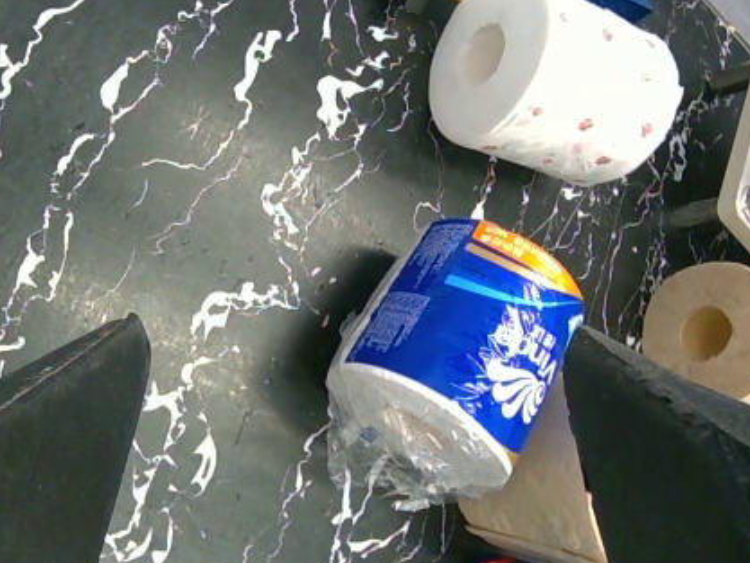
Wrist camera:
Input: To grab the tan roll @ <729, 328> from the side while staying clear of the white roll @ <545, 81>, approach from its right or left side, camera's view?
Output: right
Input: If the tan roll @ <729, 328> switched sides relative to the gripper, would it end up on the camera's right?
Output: no
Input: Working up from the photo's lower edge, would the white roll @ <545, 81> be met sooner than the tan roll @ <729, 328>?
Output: no
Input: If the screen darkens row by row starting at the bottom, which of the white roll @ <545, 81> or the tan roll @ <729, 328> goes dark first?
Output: the tan roll
